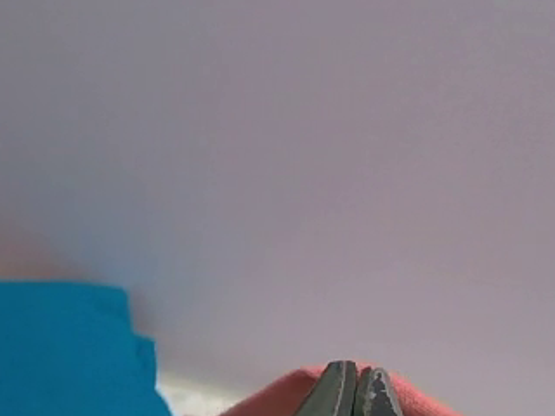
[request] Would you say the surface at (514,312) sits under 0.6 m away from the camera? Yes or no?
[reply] No.
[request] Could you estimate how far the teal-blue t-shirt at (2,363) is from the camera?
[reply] 0.634 m.
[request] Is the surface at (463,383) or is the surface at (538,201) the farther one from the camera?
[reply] The surface at (463,383).
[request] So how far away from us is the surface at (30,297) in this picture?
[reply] 0.709 m.
